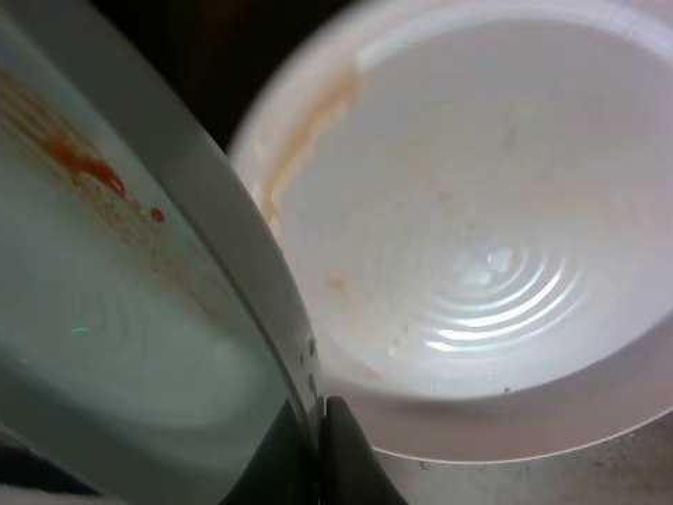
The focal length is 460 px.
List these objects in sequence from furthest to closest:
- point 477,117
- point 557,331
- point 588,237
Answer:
point 557,331 > point 588,237 > point 477,117

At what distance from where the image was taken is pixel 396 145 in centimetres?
14.1

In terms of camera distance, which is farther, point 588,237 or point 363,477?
point 588,237

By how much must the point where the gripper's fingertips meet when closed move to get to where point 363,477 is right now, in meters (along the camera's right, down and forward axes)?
(0.009, -0.004, -0.033)

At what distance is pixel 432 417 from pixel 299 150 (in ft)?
0.434

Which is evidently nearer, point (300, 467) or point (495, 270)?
point (300, 467)

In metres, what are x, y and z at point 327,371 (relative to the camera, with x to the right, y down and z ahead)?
(-0.004, 0.050, 0.190)

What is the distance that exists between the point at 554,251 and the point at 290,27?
0.114 m

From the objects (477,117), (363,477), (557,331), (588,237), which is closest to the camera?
(363,477)

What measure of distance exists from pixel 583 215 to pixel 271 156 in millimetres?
104

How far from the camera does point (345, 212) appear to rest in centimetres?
15.5

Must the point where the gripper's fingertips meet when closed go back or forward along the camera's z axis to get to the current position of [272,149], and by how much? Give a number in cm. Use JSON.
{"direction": "forward", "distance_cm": 4.2}

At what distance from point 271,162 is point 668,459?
0.760 ft

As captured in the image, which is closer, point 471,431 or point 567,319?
point 567,319

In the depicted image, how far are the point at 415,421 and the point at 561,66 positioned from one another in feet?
0.490

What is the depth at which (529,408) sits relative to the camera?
19.5 cm

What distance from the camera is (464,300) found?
17.4cm

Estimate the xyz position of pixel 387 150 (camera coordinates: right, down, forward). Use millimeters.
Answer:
(16, -31, 142)

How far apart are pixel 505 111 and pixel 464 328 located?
85 millimetres

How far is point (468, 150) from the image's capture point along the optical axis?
14.2 cm

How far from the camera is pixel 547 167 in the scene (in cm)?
14.5

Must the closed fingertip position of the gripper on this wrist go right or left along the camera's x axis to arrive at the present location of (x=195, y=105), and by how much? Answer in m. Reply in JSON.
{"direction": "left", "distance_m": 0.040}

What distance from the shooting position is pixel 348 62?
0.124 m

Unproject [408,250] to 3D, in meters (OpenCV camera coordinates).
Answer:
(0.025, -0.001, 0.163)

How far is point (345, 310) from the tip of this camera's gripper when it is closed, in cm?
8.3

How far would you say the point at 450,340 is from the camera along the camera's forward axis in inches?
7.21

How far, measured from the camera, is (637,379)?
18.0cm
